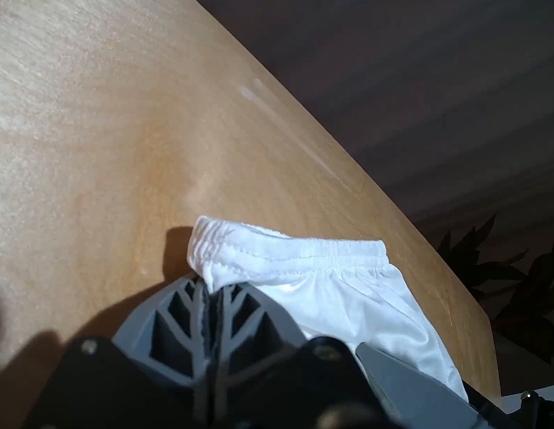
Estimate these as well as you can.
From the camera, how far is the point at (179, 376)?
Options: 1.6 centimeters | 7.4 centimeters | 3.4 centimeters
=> 7.4 centimeters
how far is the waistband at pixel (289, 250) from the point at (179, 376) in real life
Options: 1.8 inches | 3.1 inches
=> 3.1 inches
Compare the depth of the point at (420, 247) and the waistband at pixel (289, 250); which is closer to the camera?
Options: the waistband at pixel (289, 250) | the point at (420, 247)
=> the waistband at pixel (289, 250)
